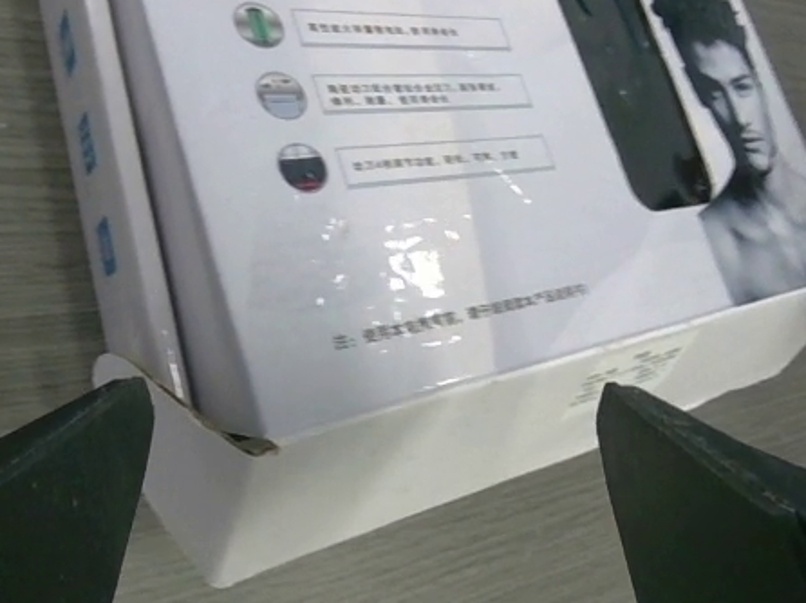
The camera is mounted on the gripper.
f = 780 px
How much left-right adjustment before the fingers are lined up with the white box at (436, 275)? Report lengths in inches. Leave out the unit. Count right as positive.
+0.6
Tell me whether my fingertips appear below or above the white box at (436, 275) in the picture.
below
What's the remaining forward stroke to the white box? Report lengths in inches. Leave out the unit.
2.2
